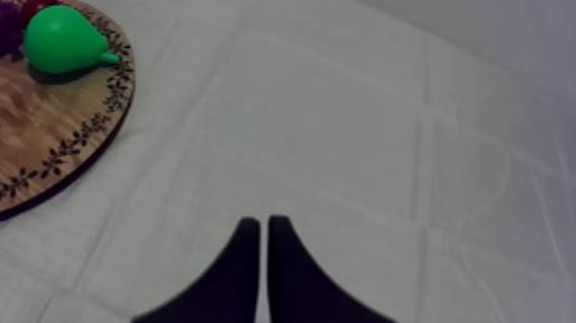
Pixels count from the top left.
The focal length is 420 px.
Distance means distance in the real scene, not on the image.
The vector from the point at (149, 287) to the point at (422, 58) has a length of 0.457 metres.
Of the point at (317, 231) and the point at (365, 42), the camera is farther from the point at (365, 42).
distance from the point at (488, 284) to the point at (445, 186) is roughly 0.108 metres
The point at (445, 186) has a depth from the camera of 0.388 metres.
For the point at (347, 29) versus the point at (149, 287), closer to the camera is the point at (149, 287).
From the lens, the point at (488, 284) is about 0.321 metres away.
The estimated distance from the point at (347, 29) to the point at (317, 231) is 0.320 metres.
